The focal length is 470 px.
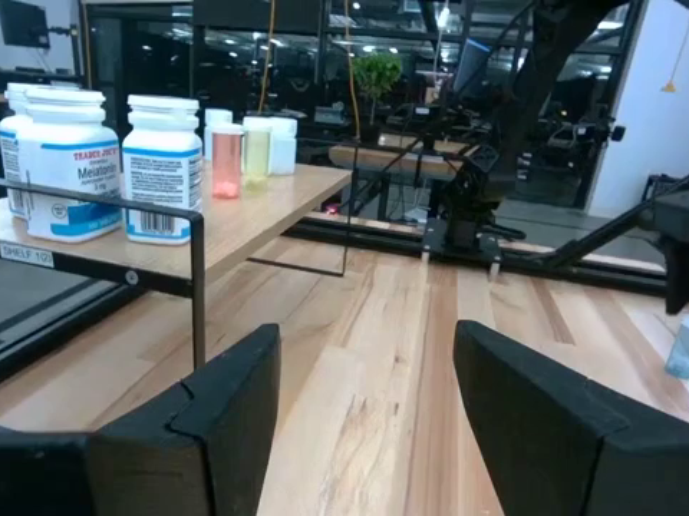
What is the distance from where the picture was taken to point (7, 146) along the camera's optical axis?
10.16 inches

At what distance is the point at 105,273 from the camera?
243 millimetres

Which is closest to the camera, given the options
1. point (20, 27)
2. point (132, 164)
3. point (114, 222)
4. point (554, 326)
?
point (132, 164)

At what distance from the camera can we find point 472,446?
35.5 centimetres

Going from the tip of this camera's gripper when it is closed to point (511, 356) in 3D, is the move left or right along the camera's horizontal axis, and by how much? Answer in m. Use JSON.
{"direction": "right", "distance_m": 0.025}

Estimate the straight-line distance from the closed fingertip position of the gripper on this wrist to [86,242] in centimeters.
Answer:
21.6

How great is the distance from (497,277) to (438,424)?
38.7 centimetres

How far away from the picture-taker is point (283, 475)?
30.8 cm

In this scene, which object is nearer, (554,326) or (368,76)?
(554,326)

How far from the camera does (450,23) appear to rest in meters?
3.319

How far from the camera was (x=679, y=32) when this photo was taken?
3.538 metres

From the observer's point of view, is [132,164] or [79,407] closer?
[132,164]

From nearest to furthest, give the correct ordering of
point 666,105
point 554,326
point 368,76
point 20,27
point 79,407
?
point 79,407
point 554,326
point 368,76
point 20,27
point 666,105

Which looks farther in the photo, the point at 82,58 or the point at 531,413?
the point at 82,58

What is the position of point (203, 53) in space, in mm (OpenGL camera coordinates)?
(-926, 1336, -2999)

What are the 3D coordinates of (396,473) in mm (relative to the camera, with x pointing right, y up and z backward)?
(36, -149, -320)

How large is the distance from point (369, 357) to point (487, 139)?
393 mm

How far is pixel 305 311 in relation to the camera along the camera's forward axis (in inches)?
21.17

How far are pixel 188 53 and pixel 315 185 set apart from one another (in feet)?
10.028

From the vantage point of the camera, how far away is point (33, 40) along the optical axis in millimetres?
3040

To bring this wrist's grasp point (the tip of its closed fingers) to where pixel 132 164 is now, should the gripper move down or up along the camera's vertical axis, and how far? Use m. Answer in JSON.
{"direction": "up", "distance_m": 0.073}

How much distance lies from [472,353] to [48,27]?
3.946m

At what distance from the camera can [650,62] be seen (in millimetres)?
3622

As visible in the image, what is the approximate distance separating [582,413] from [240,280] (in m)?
0.565

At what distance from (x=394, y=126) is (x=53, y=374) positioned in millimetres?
2092

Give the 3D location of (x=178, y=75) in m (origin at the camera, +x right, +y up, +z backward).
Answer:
(-1.131, 1.246, -3.118)

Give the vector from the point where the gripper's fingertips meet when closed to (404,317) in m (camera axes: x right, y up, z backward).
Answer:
(0.064, -0.050, -0.443)
